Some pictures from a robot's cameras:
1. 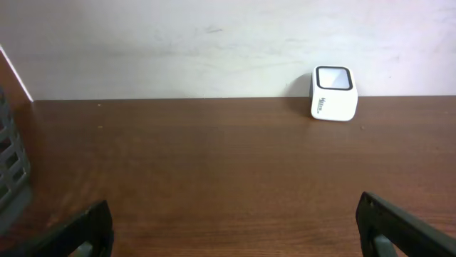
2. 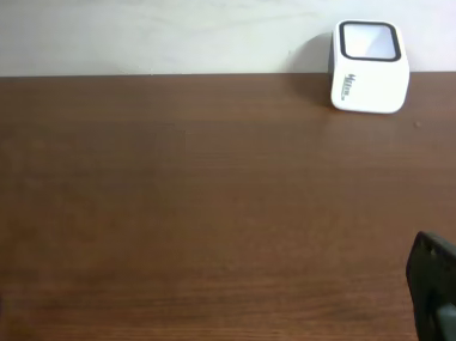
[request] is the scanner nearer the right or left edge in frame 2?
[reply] Right.
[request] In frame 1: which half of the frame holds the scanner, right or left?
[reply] Right.
